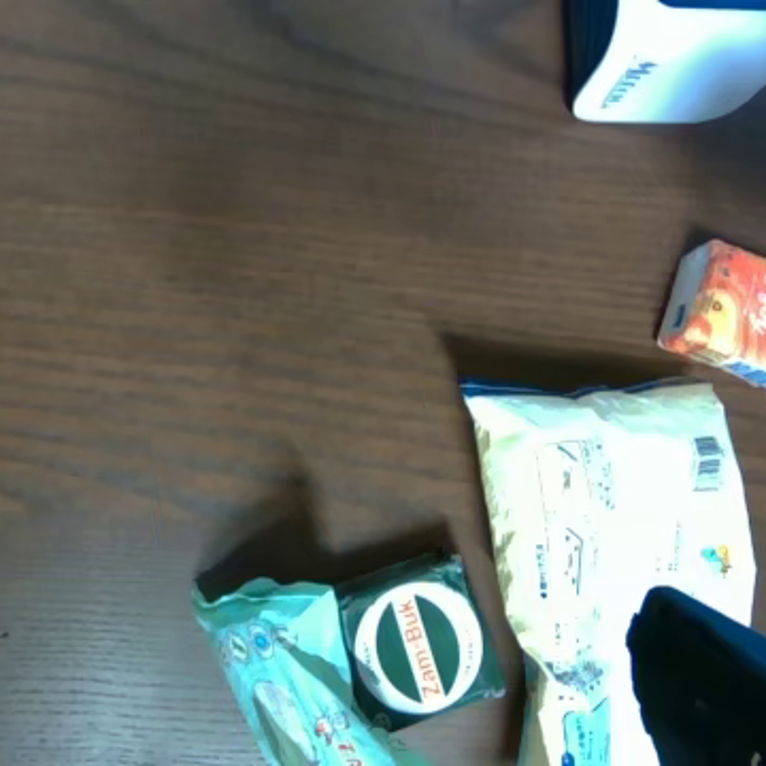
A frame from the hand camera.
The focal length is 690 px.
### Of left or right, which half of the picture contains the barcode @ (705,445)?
right

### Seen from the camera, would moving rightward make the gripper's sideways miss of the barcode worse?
no

